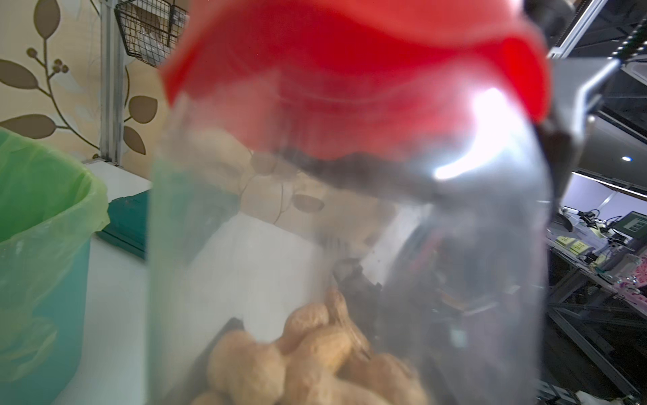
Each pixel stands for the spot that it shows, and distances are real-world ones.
How far apart, point to point, are the spot at (113, 272) and the spot at (85, 358)?
Answer: 0.140 m
Where along the depth axis is the spot at (115, 172), counting from the camera?
Answer: 0.617 m
Tell me if the spot at (113, 272) is nearer to the camera than 0.97 m.
Answer: Yes
Judging from the image, how far is the spot at (115, 172) from the spot at (112, 336)?
Answer: 0.462 m
Is the spot at (112, 336) at a shallower depth than the spot at (121, 222)?
Answer: Yes
